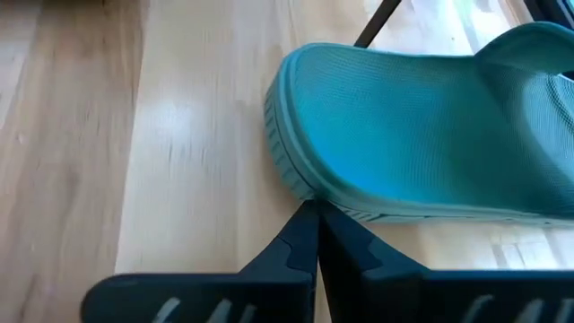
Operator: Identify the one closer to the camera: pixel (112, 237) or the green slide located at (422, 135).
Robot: The nearer one is pixel (112, 237).
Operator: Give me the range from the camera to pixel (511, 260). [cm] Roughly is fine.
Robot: Maybe 16 cm.
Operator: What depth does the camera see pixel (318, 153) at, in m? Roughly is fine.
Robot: Close to 0.11 m.
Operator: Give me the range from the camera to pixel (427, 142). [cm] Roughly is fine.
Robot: It's 14 cm away.
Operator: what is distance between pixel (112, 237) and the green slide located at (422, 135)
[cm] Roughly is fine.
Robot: ~14 cm
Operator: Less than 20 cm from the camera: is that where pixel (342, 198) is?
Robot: yep
